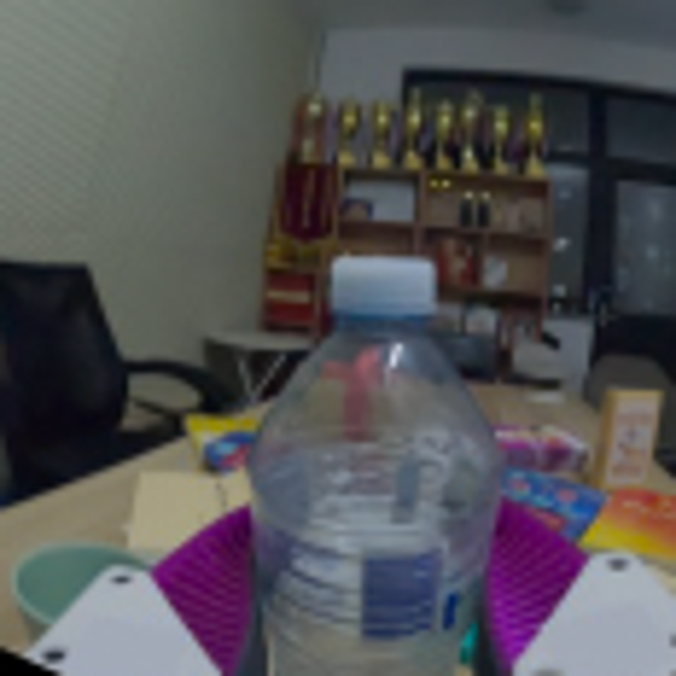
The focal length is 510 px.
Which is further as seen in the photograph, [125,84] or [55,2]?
[125,84]

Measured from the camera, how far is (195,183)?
2498mm

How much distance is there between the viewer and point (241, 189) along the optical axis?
2.95 meters

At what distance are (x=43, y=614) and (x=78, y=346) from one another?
1486 millimetres

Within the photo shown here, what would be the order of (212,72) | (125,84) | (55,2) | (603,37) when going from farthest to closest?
1. (603,37)
2. (212,72)
3. (125,84)
4. (55,2)

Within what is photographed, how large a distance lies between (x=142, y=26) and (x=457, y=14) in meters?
2.28

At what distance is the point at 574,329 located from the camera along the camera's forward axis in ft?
9.91

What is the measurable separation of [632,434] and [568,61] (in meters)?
3.41

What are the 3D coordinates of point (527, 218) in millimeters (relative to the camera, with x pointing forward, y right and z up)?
(2984, 1187, 740)

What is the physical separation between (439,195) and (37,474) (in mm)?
2775

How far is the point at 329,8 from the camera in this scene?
3.13 meters

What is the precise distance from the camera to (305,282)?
3.45 metres

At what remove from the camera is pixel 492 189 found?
303.2 centimetres

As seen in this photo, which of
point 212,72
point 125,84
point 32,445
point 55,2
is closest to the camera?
point 32,445

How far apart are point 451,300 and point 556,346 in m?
0.73

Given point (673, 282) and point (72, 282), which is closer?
point (72, 282)

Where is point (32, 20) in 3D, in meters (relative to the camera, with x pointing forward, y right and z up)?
(1.253, -1.096, 1.059)

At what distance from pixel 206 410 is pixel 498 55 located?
314.4 centimetres

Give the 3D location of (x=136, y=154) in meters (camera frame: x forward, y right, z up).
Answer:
(2.028, -0.904, 0.791)

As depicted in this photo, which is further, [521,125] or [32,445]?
[521,125]

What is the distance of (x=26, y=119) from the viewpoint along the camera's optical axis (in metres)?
1.40

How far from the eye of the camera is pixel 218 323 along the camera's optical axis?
9.725 feet

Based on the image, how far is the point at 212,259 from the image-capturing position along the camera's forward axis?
109.98 inches
